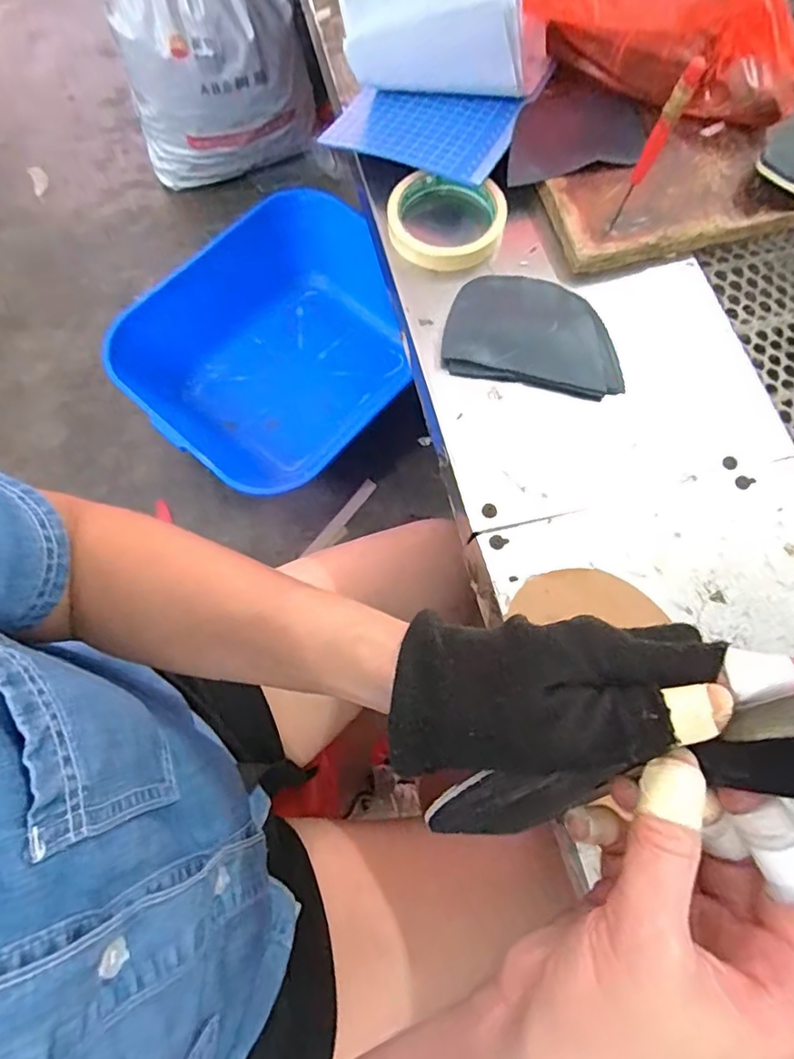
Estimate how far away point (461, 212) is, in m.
0.421
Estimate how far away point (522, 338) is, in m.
0.402
